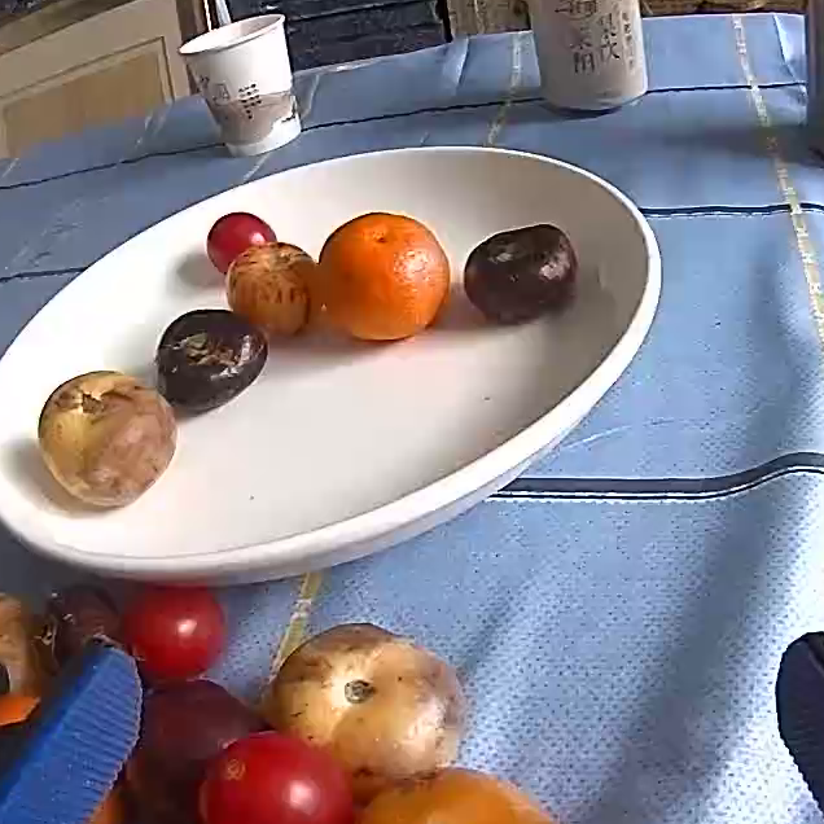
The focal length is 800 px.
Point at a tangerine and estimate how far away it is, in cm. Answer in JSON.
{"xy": [385, 274], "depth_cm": 26.7}
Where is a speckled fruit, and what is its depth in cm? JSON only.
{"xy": [271, 285], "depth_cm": 29.4}
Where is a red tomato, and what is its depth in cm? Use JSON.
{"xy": [275, 801], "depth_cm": 13.6}
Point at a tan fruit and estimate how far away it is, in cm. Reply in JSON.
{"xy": [105, 438], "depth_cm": 22.7}
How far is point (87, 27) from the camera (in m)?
1.199
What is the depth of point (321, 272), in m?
0.278
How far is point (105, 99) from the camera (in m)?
1.268
